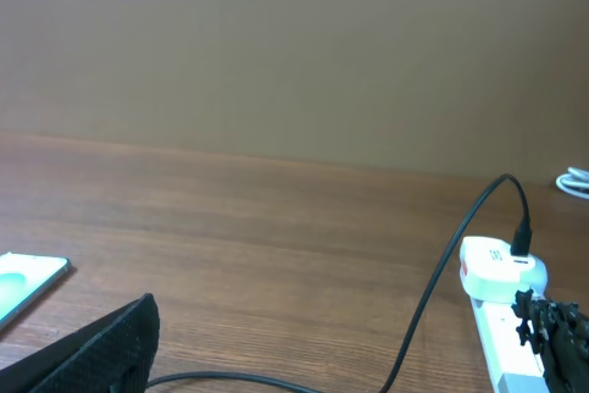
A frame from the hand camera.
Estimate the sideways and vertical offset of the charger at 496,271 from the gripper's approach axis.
Right by 5 inches, down by 6 inches.
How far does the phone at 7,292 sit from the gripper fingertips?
15 inches.
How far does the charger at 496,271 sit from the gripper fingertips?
11 inches.
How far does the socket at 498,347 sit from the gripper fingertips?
10 inches.
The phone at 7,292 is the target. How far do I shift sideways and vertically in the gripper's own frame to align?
Left by 11 inches, down by 6 inches.
